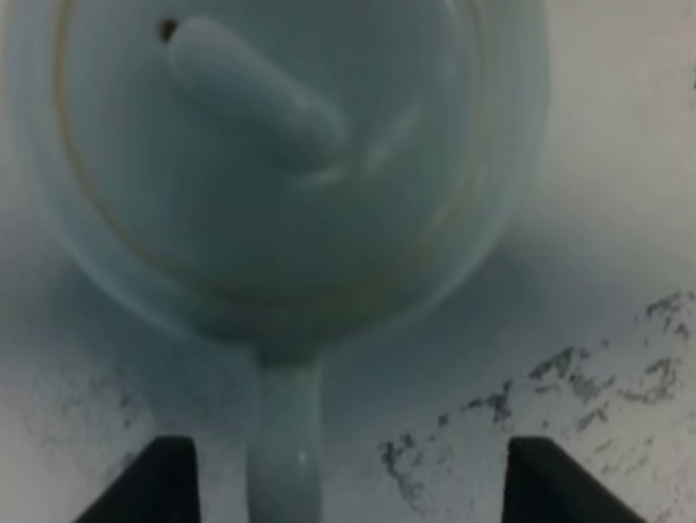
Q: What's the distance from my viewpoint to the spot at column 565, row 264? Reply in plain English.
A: From the lens, the spot at column 565, row 264 is about 155 mm away.
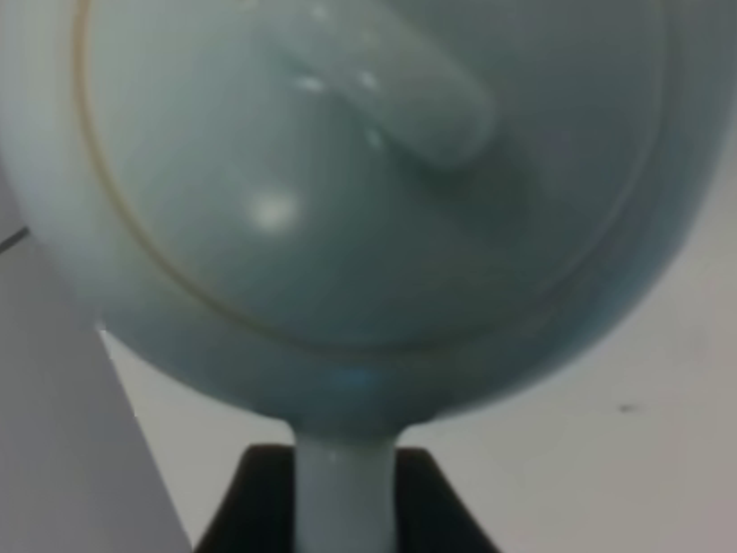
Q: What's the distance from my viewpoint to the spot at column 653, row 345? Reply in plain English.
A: From the lens, the spot at column 653, row 345 is about 214 mm away.
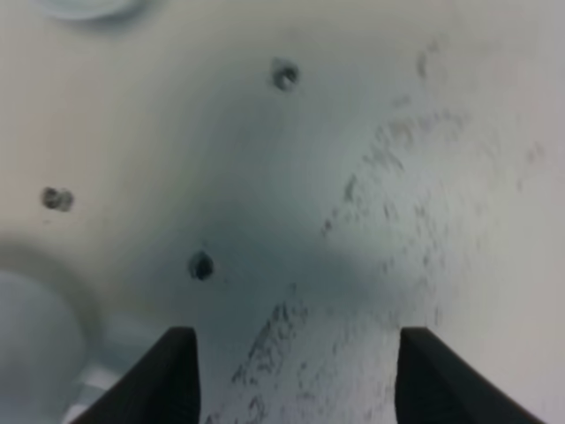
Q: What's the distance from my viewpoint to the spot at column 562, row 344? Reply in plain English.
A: From the lens, the spot at column 562, row 344 is about 195 mm away.
